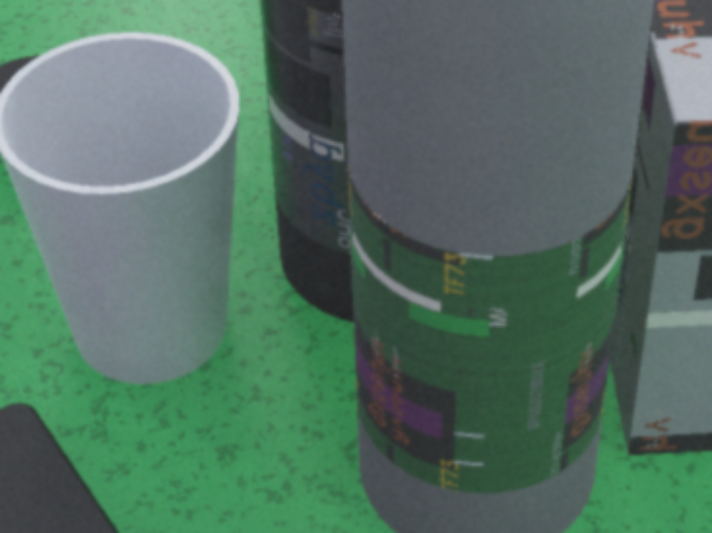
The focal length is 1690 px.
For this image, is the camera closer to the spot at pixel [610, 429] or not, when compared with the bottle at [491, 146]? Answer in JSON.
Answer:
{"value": false}
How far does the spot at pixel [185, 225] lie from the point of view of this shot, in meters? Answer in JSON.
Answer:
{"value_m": 0.597}
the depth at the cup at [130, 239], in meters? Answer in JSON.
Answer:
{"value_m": 0.591}
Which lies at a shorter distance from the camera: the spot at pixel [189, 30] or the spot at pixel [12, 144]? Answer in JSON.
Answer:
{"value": "spot at pixel [12, 144]"}
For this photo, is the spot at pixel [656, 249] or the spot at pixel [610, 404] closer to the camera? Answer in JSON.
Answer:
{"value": "spot at pixel [656, 249]"}
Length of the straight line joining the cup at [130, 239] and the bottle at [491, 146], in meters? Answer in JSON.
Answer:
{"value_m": 0.176}
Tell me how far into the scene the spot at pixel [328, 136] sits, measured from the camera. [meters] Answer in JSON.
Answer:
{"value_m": 0.612}
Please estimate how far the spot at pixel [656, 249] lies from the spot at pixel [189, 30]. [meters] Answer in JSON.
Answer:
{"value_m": 0.335}
